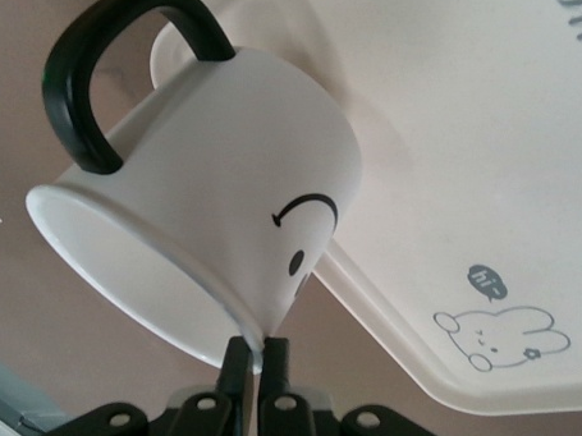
[request] After flipping this image so left swaps with right, is the white cup on the left or right?
[reply] right
[request] With pixel x increasing to the right, is the image centre's x minus the white cup's x-coordinate positive or negative?
[reply] positive
